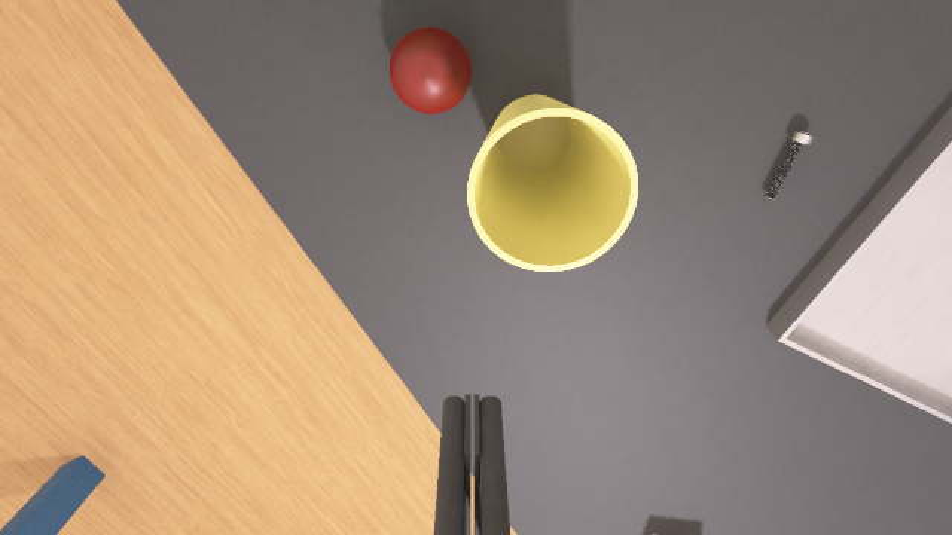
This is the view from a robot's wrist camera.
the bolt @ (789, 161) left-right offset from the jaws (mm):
181 right
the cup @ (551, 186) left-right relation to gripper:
right
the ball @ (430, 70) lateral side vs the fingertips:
left
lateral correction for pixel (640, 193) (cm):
10.2 right
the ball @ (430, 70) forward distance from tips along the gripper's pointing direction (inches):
7.4
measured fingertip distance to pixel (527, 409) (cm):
29.4
